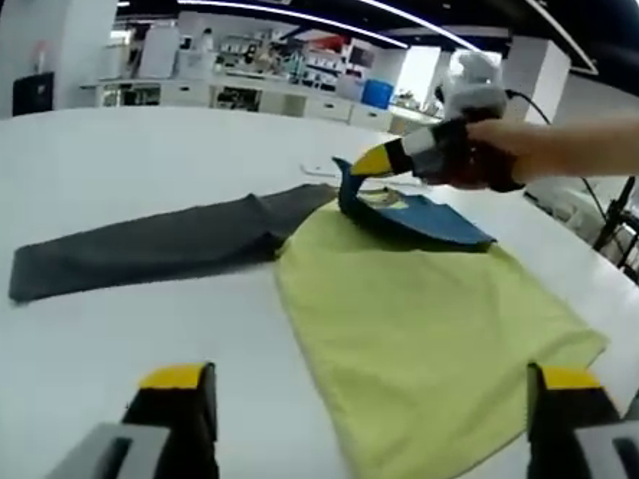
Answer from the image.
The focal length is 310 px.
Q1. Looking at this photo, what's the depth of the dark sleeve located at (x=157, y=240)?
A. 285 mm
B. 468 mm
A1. A.

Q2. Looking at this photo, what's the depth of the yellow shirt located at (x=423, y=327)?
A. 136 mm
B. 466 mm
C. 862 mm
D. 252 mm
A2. D.

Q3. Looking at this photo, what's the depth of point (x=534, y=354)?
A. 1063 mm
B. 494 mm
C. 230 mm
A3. C.

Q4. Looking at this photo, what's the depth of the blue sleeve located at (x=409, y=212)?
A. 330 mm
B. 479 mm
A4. B.

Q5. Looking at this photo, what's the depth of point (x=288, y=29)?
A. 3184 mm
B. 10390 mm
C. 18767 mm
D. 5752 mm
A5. D.

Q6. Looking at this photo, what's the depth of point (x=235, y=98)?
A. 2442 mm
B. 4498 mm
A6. B.

